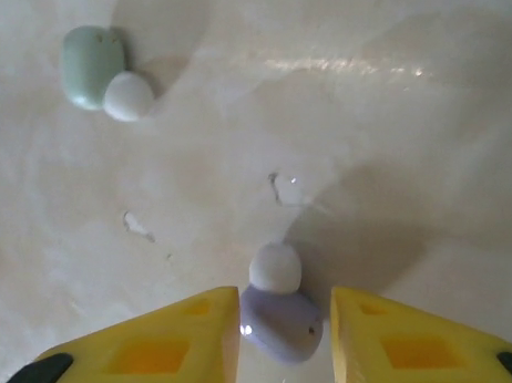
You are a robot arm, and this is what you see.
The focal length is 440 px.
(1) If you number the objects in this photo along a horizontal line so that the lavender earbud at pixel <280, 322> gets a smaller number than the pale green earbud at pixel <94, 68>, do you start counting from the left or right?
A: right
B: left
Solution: A
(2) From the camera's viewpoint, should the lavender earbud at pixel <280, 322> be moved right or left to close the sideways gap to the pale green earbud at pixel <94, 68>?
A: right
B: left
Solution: B
